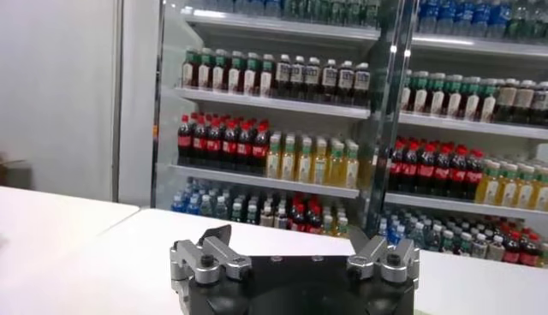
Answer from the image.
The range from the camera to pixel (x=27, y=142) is 77.0 in.
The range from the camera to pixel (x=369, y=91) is 50.1 in.
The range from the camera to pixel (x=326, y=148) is 52.9 in.
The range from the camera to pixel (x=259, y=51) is 58.7 in.
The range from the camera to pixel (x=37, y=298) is 13.7 in.
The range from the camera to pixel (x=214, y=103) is 61.9 in.
